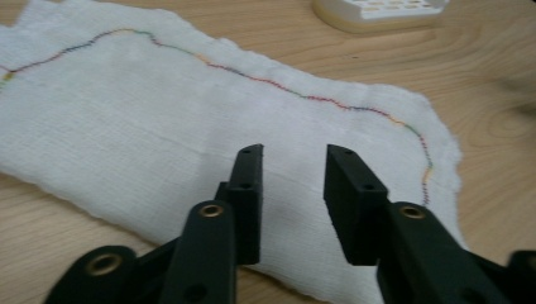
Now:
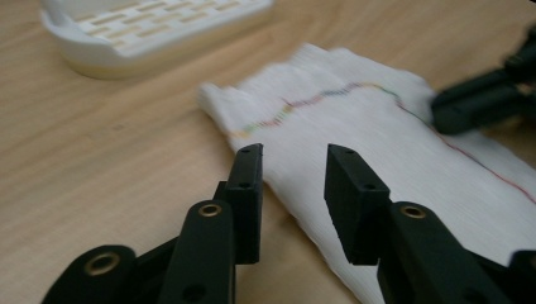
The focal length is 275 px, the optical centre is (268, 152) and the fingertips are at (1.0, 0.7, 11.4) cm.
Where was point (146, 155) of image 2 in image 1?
[372, 75]
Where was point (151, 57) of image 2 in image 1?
[372, 24]
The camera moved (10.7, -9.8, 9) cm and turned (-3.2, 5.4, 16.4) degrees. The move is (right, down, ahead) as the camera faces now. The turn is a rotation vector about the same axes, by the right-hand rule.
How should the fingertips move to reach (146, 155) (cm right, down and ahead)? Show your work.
Same point in image 1: (372, 75)
Lens distortion: small
Without the rotation = (372, 75) rotated by (3.2, -5.4, -16.4) degrees = (318, 38)
Parallax in x = 318 - 146 = 172 px
Pixels from centre = 318 - 268 = 50 px
Depth = (focal length · move right - pixels from centre · move ahead) / parallax = (275 · 10.7 - 50 · 9) / 172 = (2942.5 - 450) / 172 = 2492.5 / 172 = 14.5 cm
Right of the camera = (x - centre x) · depth / focal length = (146 - 268) · 14.5 / 275 = -6.4 cm
Down from the camera = (y - centre y) · depth / focal length = (155 - 152) · 14.5 / 275 = 0.2 cm
From the fingertips = (right, down, depth) - fingertips = (-6.4, 0.2, 14.5) - (1.0, 0.7, 11.4) = (-7.4, -0.5, 3.1) cm
Would closing now pinch that exact spot? no
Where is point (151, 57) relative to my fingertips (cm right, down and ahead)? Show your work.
Same point in image 1: (372, 24)
Lens distortion: small
Without the rotation = (372, 24) rotated by (3.2, -5.4, -16.4) degrees = (304, -13)
Parallax in x = 304 - 151 = 153 px
Pixels from centre = 304 - 268 = 36 px
Depth = (focal length · move right - pixels from centre · move ahead) / parallax = (275 · 10.7 - 36 · 9) / 153 = (2942.5 - 324) / 153 = 2618.5 / 153 = 17.1 cm
Right of the camera = (x - centre x) · depth / focal length = (151 - 268) · 17.1 / 275 = -7.3 cm
Down from the camera = (y - centre y) · depth / focal length = (57 - 152) · 17.1 / 275 = -5.9 cm
From the fingertips = (right, down, depth) - fingertips = (-7.3, -5.9, 17.1) - (1.0, 0.7, 11.4) = (-8.3, -6.6, 5.7) cm
Would closing now pinch that exact spot? no
